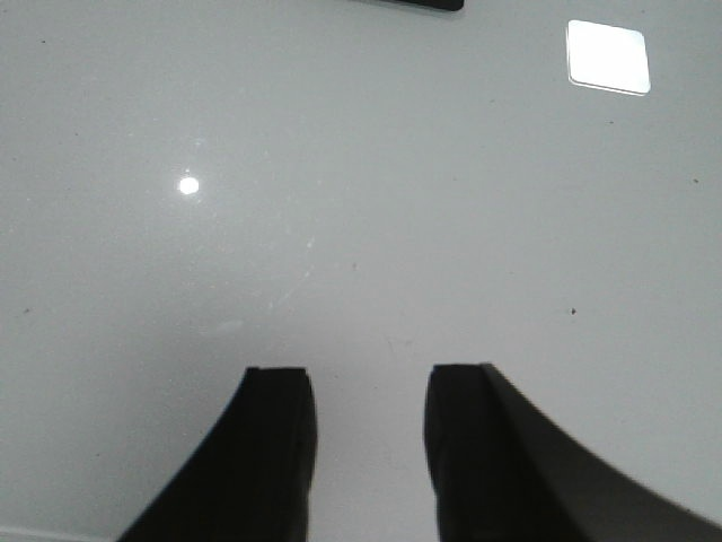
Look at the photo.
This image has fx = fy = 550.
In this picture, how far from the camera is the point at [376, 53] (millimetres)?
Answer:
455 mm
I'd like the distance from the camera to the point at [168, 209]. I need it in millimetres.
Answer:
375 mm
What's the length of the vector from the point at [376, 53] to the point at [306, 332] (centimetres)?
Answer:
24.2 cm
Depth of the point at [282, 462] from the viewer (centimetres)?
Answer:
8.2 cm
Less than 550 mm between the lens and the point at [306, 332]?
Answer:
yep
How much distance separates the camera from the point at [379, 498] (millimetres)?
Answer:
314 mm
